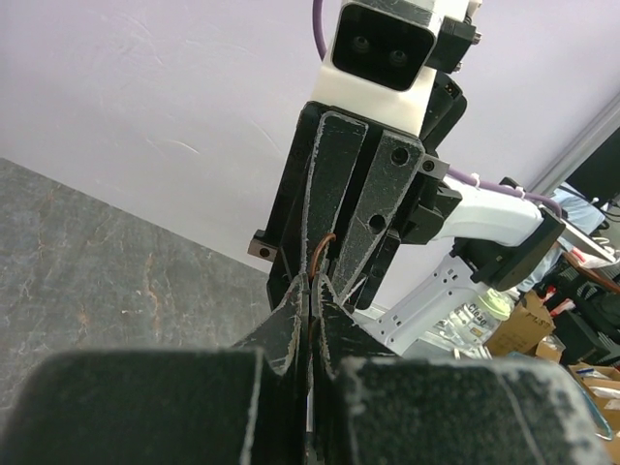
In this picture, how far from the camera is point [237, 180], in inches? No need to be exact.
30 in
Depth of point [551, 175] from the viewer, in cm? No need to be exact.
76 cm
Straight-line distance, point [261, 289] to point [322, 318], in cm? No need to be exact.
71 cm
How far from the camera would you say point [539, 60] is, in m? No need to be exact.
0.66 m
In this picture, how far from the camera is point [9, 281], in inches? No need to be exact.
21 in
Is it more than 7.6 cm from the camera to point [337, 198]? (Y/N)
Y
